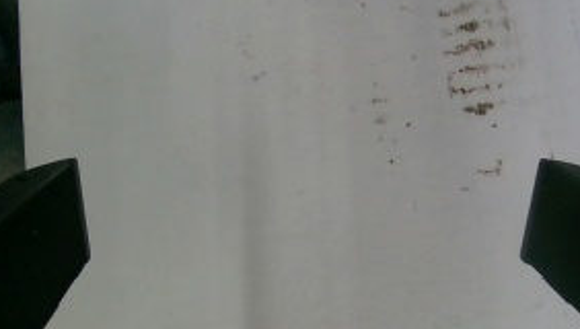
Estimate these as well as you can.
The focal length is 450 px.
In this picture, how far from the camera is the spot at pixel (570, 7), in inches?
Approximately 10 inches.

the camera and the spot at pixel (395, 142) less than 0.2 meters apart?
no

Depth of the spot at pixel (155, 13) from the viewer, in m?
Roughly 0.23 meters from the viewpoint.

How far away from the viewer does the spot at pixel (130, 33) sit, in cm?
23 centimeters or so.

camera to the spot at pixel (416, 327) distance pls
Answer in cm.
It's roughly 24 centimeters from the lens.

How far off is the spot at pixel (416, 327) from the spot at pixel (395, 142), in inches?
Around 4 inches.

